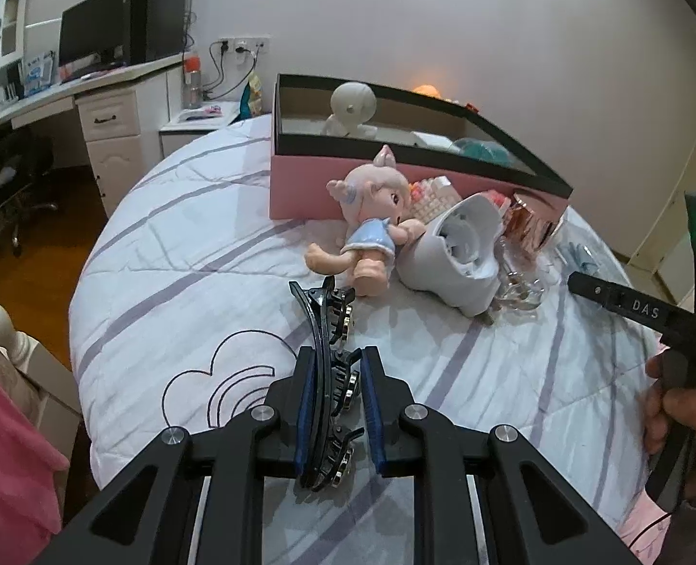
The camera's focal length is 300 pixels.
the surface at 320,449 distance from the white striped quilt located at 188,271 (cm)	11.1
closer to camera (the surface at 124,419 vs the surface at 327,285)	surface at 124,419
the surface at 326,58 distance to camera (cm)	107.1
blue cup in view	False
